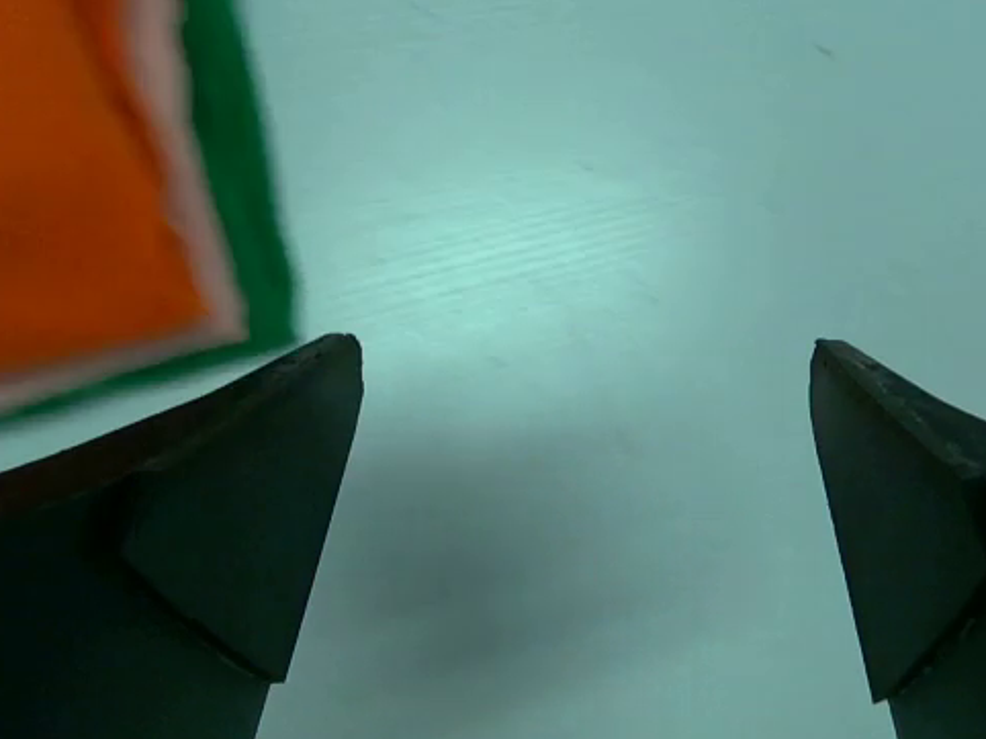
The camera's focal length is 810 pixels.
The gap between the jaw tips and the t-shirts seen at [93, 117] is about 19 cm.
